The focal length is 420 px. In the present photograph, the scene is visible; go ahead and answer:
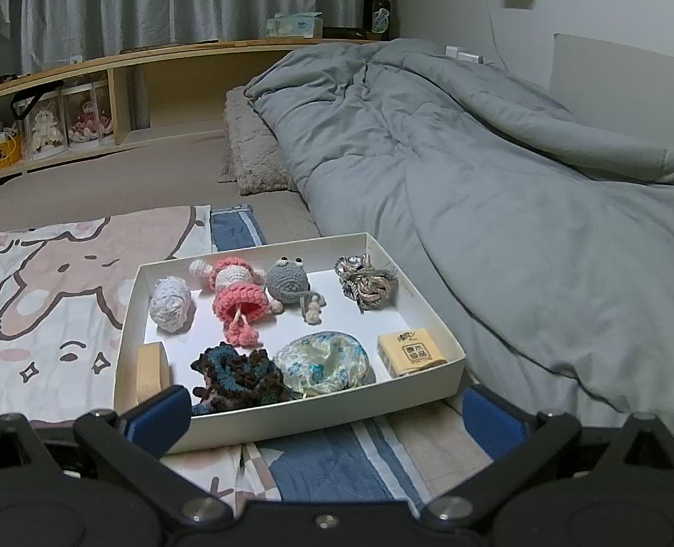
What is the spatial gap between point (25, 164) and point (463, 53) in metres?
1.346

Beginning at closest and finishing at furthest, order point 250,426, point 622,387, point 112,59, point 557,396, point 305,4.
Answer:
point 622,387
point 557,396
point 250,426
point 112,59
point 305,4

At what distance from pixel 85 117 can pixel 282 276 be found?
43.73 inches

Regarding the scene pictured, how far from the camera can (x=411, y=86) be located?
839 mm

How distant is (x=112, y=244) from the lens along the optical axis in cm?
64.8

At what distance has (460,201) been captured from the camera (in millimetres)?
503

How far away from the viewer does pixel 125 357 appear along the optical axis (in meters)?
0.378

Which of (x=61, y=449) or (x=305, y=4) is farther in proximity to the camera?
(x=305, y=4)

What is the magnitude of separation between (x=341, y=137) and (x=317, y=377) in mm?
545

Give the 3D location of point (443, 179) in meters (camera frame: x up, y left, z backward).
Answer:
(0.128, -0.146, -0.555)

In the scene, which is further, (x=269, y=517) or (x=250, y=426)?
(x=250, y=426)

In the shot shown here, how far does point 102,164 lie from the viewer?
41.42 inches

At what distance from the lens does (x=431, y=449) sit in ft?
1.161

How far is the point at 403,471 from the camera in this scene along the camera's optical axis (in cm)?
32.9

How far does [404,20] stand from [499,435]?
1.642 meters

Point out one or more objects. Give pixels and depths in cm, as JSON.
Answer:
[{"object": "floral pouch", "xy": [325, 361], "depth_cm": 39.0}, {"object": "pink crochet doll", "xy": [240, 296], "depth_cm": 45.3}, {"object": "grey crochet creature", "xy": [288, 279], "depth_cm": 49.2}, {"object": "white yarn ball", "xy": [172, 311], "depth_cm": 45.1}, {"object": "shelf", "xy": [95, 79], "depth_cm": 105.1}, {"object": "wooden block", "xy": [152, 367], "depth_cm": 35.5}]

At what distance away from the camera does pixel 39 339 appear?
438mm

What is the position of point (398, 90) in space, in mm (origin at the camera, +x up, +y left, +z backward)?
(389, -130, -831)
